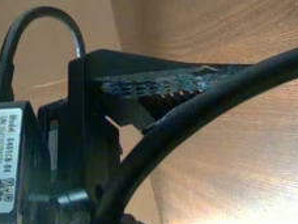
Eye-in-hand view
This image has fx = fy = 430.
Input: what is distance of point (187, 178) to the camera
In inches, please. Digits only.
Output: 30.6
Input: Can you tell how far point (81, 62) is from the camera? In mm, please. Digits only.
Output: 196
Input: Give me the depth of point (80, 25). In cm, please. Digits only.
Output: 95.4
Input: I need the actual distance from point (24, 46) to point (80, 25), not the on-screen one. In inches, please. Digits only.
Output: 5.4
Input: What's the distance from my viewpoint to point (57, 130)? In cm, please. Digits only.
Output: 18.5
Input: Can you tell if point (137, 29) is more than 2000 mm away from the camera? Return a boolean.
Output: false
